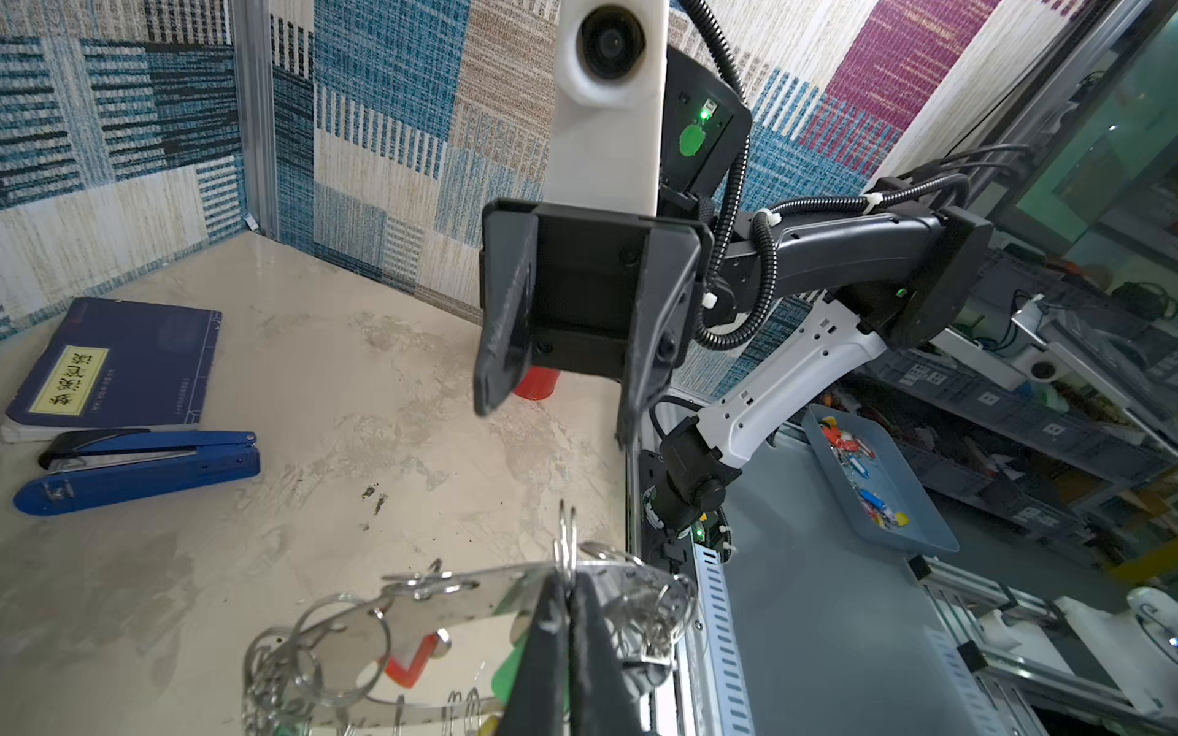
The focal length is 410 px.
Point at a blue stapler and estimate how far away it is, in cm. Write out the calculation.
Pixel: (108, 466)
Opposite edges: (126, 428), (140, 498)
Size in the image = √((140 − 126)² + (498 − 428)²) = 71 px
Real size ≈ 6.2 cm
Distance = focal length × real size / size in the image = 410 × 6.2 / 71 = 35.8 cm
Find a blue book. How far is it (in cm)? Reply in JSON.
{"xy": [120, 371], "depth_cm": 43.5}
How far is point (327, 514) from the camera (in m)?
0.421
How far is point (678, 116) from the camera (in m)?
0.212
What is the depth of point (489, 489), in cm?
50.9
